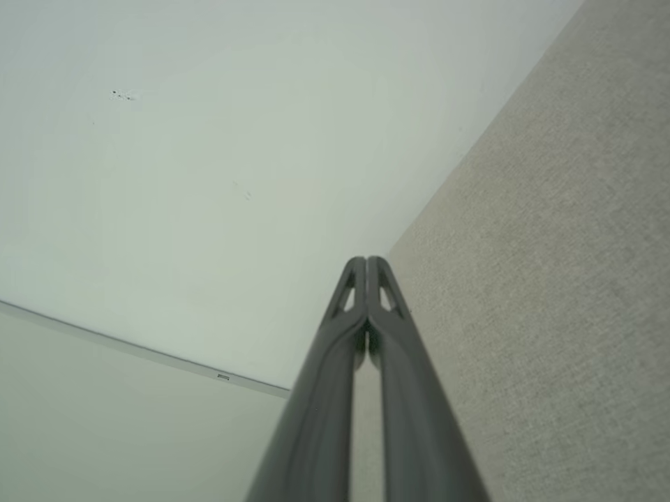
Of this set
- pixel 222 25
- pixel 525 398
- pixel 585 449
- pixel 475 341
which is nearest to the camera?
pixel 585 449

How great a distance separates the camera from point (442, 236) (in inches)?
13.86

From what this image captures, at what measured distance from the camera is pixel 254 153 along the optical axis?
0.64m

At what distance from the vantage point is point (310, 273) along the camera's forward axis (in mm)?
805

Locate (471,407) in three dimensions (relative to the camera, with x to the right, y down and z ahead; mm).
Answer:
(91, 105, 221)

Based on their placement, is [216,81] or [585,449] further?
[216,81]

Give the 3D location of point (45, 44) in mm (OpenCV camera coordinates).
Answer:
(-440, -313, 523)

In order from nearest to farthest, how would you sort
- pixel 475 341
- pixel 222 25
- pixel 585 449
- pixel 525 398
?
1. pixel 585 449
2. pixel 525 398
3. pixel 475 341
4. pixel 222 25

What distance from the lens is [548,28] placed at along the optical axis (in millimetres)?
441

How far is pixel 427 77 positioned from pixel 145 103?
1.564 feet

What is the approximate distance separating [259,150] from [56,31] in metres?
0.33

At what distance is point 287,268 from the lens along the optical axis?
804 millimetres

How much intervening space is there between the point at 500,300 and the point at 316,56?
463 millimetres

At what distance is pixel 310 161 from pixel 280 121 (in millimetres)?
84

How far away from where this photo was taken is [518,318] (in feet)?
0.69

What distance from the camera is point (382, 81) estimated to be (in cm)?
52.5

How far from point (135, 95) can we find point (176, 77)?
8.7cm

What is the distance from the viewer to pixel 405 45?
0.49 metres

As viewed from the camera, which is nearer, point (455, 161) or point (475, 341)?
point (475, 341)

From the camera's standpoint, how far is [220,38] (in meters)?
0.52

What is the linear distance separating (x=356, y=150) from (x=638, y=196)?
1.572ft

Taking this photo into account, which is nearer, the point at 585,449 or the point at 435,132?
the point at 585,449

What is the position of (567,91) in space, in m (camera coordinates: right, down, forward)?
(0.184, -0.127, 0.250)
